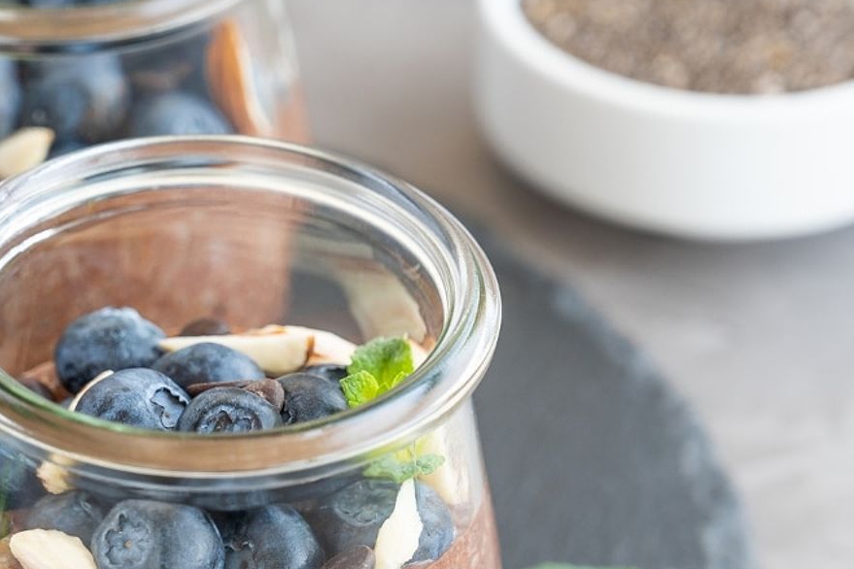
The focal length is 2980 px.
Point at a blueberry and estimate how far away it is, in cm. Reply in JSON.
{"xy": [373, 512], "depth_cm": 34.3}
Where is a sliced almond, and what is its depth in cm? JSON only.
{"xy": [259, 347], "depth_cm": 37.0}
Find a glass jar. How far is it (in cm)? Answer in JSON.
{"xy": [204, 547], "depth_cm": 33.5}
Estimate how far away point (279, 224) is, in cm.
38.8
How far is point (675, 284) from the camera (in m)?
0.525
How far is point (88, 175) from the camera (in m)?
0.378
